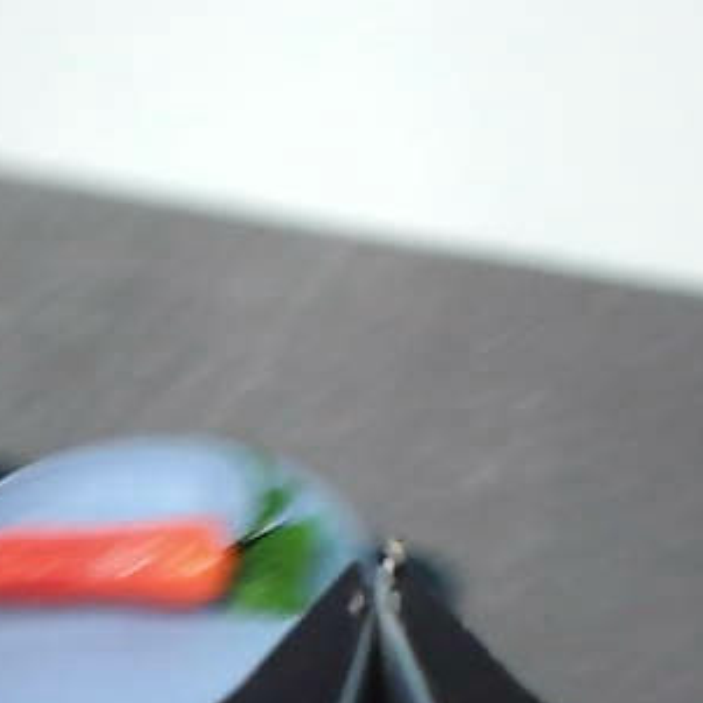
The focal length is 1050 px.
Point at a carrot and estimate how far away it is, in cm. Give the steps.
Location: (66, 566)
Opposite edges: (54, 526), (54, 606)
Apparent size = 606 − 526 = 80 px
Actual size ≈ 3.3 cm
Depth = focal length × actual size ÷ apparent size = 1050 × 3.3 ÷ 80 = 43.3 cm
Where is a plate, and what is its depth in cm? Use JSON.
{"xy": [33, 697], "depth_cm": 42.3}
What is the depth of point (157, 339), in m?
0.672
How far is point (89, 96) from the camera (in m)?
0.826
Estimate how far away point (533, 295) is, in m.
0.761
